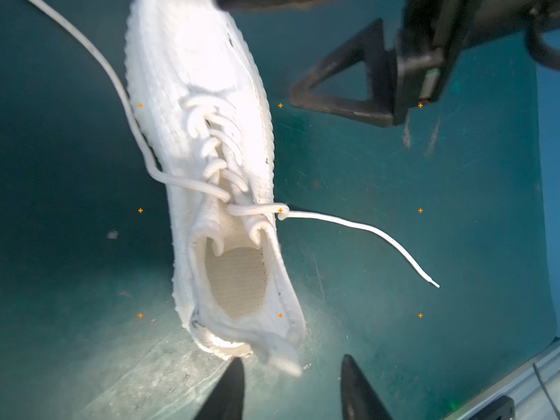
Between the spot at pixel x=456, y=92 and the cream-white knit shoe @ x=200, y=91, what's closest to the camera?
cream-white knit shoe @ x=200, y=91
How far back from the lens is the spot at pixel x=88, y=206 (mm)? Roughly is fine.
162
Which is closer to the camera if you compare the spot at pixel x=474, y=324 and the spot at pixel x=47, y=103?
spot at pixel x=47, y=103
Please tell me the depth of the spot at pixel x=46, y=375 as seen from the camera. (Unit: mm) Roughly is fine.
148
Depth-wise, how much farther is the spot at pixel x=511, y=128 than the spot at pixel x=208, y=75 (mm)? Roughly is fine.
191
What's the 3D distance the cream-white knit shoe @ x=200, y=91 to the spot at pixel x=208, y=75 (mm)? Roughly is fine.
14
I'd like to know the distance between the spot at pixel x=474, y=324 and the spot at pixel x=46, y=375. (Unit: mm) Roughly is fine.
446
